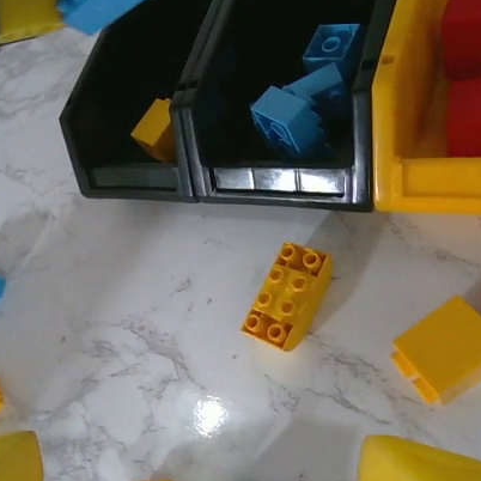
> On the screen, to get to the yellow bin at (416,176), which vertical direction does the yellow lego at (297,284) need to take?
up
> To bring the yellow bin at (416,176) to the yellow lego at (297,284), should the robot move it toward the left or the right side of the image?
left
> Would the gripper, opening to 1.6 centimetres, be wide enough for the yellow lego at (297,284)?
no
